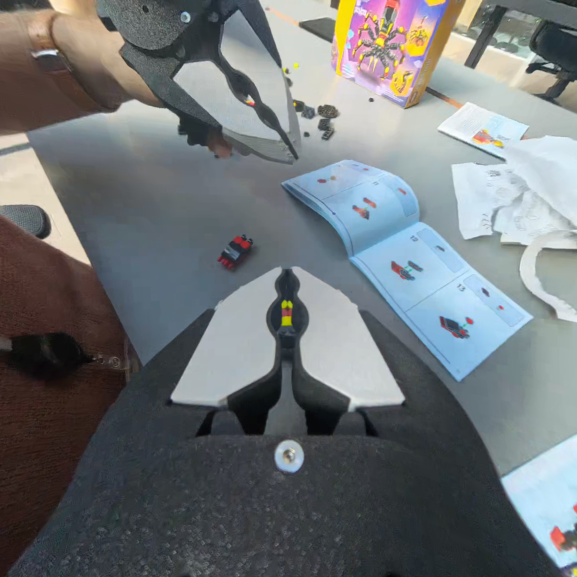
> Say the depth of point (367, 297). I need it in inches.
The camera is 8.7 in from point (367, 297).
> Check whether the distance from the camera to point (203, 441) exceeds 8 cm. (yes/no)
No
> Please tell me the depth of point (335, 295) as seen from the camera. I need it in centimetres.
It's roughly 10.4 cm from the lens.
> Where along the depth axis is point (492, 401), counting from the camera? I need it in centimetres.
Close to 18.2 cm.
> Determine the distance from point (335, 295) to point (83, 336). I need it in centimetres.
~20.2 cm
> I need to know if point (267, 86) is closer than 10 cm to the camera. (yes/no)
No
